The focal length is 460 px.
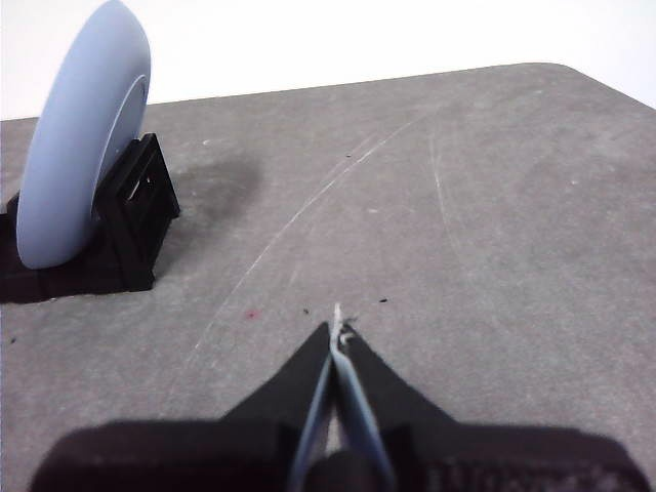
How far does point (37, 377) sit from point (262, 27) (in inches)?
22.99

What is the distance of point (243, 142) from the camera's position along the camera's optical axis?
57.0cm

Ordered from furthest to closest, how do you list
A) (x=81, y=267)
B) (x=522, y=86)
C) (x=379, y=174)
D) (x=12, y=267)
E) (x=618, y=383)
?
(x=522, y=86), (x=379, y=174), (x=12, y=267), (x=81, y=267), (x=618, y=383)

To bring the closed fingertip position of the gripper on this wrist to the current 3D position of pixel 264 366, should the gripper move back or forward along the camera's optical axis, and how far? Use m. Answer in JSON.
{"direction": "forward", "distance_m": 0.141}

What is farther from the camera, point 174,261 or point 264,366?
point 174,261

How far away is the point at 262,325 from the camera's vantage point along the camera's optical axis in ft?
0.999

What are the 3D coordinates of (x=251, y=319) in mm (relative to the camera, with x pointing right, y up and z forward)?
(-57, -50, 310)

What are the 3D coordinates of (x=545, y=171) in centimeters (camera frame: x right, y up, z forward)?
(20.3, 7.0, 44.9)

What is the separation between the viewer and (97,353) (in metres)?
0.293

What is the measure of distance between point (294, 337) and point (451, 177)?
247mm

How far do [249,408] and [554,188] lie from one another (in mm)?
410

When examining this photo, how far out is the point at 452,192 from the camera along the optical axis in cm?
43.0

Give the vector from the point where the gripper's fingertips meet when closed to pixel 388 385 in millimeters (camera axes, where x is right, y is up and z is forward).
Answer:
(11, -2, -42)

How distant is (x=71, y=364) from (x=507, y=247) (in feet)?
1.019

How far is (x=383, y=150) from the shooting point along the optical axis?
52.4 cm

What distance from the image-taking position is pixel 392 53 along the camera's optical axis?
0.733 metres

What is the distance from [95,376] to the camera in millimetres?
277

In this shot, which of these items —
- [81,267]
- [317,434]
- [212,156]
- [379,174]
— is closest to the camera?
[317,434]

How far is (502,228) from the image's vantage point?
0.375 m

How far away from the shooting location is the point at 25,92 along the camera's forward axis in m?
0.714

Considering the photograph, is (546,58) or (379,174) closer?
(379,174)

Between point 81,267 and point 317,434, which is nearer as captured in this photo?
point 317,434

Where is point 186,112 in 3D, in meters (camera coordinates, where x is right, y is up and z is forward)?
(-0.222, 0.196, 0.686)

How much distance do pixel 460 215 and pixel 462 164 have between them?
101 mm

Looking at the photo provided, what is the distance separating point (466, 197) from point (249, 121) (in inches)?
13.42

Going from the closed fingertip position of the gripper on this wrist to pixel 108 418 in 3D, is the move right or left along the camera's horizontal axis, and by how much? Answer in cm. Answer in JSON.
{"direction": "left", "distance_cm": 12.3}

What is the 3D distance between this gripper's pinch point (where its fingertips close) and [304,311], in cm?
18.2
